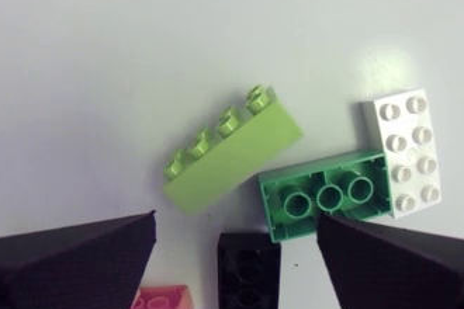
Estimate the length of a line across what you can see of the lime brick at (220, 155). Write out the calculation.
Actual size ≈ 6.5 cm
Edges: (168, 196), (284, 107)
Apparent size = √((284 − 168)² + (196 − 107)²) = 146 px
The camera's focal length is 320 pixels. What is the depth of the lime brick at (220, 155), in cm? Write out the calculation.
Depth = focal length × actual size ÷ apparent size = 320 × 6.5 ÷ 146 = 14.2 cm
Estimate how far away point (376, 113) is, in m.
0.147
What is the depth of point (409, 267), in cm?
6.1
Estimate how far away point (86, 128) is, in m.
0.169
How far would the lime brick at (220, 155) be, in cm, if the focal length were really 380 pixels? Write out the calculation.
Depth = focal length × actual size ÷ apparent size = 380 × 6.5 ÷ 146 = 16.9 cm
